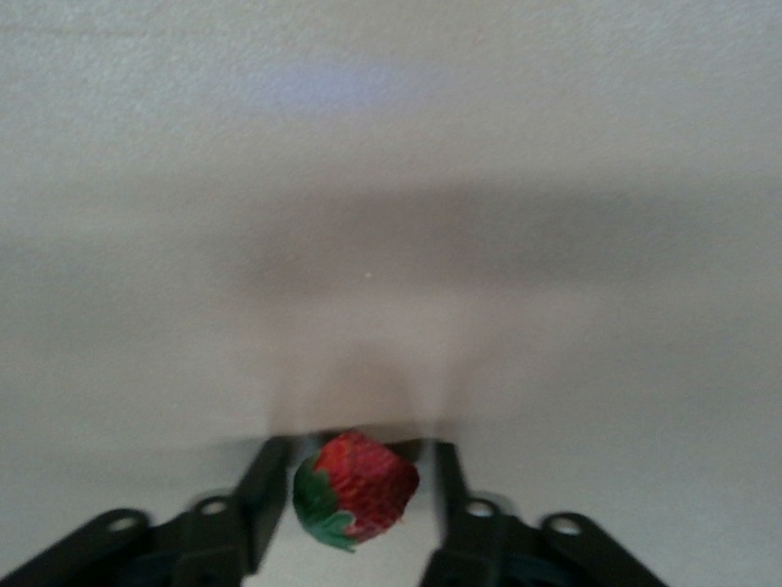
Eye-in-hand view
The strawberry near column 354, row 488: how wide? Roughly is fine.
Answer: The strawberry near column 354, row 488: about 0.03m.
depth of the strawberry near column 354, row 488
Roughly is fine.
Answer: Depth: 0.14m.
